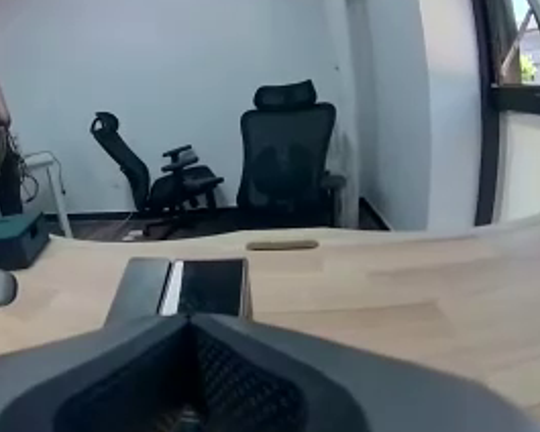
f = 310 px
Distance of the spot at pixel (x=56, y=188) from the lens?
=> about 1905mm
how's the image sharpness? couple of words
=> soft, slightly blurry
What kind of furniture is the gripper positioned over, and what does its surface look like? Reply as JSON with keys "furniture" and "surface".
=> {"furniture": "table", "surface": "light wood grain"}
Guess how far the spot at (x=184, y=286) is from the lens.
=> about 260mm
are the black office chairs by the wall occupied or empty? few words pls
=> both empty
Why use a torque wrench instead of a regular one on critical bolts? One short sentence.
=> It lets you tighten to a specified torque, so the bolt isn't left loose or overtightened.
